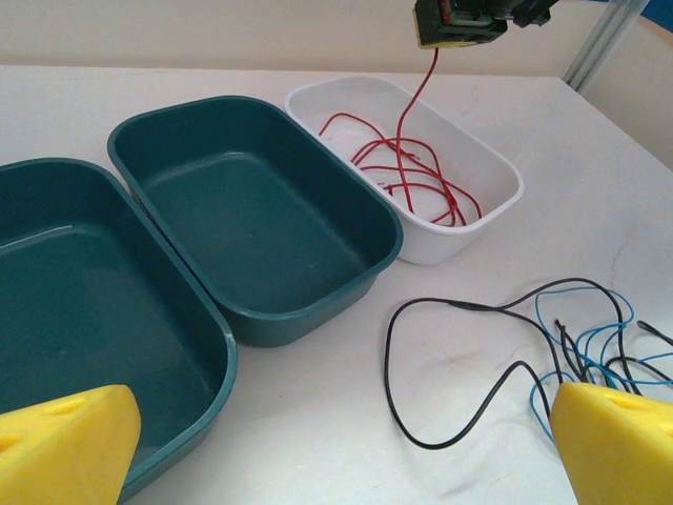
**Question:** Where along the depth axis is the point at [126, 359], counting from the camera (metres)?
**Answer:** 0.282

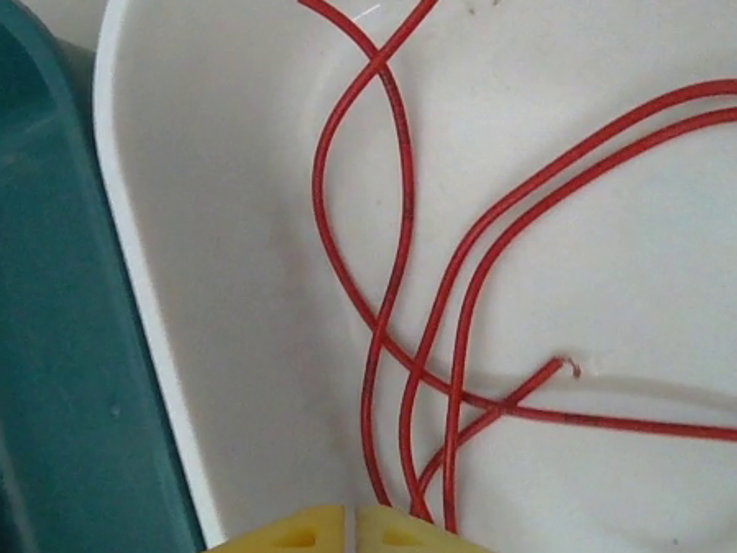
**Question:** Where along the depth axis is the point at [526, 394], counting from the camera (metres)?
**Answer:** 0.170

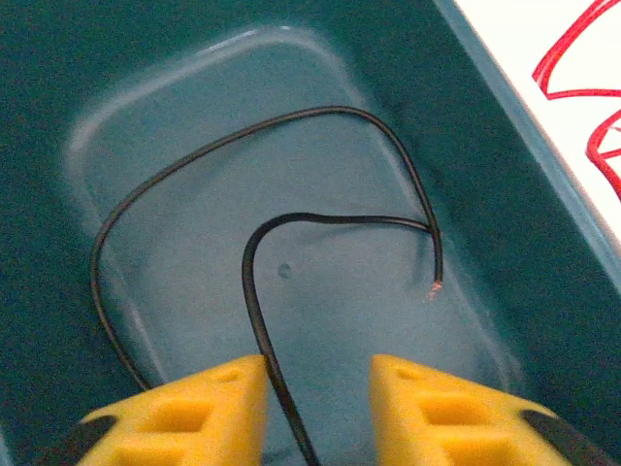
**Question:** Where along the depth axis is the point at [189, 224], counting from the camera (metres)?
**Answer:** 0.164

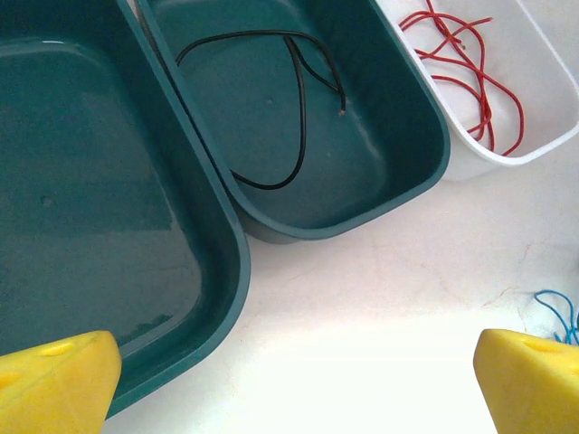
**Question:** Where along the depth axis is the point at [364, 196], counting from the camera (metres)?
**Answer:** 0.279

